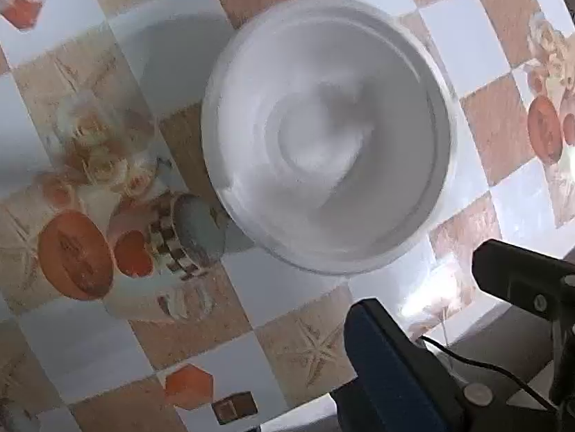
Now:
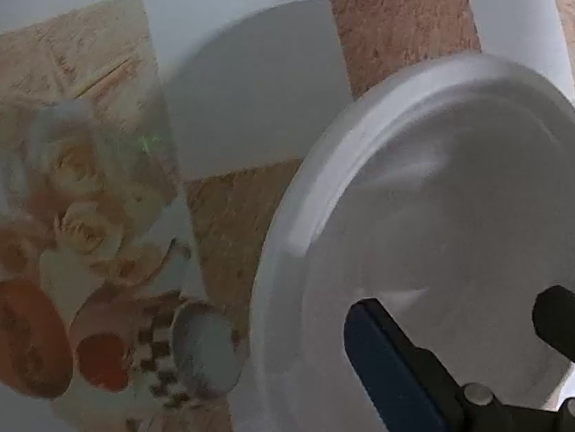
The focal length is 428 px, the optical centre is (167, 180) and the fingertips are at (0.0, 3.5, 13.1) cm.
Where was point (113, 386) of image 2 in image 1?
[143, 272]
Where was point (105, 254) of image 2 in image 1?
[119, 178]
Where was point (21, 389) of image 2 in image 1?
[80, 297]
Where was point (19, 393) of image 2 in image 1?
[79, 301]
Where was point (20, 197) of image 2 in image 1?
[59, 156]
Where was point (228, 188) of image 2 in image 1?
[183, 119]
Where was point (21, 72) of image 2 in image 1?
[44, 81]
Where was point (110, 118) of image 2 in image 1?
[104, 95]
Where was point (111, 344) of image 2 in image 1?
[135, 238]
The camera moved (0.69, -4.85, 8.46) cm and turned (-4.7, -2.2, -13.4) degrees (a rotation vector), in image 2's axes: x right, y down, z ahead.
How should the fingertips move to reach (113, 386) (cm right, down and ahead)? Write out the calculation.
In image 1: (143, 272)
Lens distortion: too large to triangulate
Estimated depth ≈ 14.4 cm
Right of the camera ≈ -2.0 cm
Down from the camera ≈ 7.6 cm
Offset = (right, down, depth) - fingertips = (-2.0, 7.6, 14.4) - (0.0, 3.5, 13.1) = (-2.0, 4.1, 1.3) cm
Between the fingers? no
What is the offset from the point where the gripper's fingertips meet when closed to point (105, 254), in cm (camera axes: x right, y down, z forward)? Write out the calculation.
In image 1: (119, 178)
Lens distortion: small
Corrected for the turn = (119, 178) rotated by (4.7, 2.2, 13.4) degrees = (141, 134)
Parallax in y = 134 - 254 = -120 px
Pixels from centre = 134 - 180 = -46 px
Depth = (focal length * move down - pixels from centre * move ahead) / parallax = (428 * (-4.85) - (-46) * 8.46) / (-120) = (-2075.8 - (-389.16)) / (-120) = -1686.64 / (-120) = 14.1 cm
Right of the camera = (x - centre x) * depth / focal length = (105 - 167) * 14.1 / 428 = -2.0 cm
Down from the camera = (y - centre y) * depth / focal length = (254 - 180) * 14.1 / 428 = 2.4 cm
Offset = (right, down, depth) - fingertips = (-2.0, 2.4, 14.1) - (0.0, 3.5, 13.1) = (-2.0, -1.1, 1.0) cm
Between the fingers? maybe
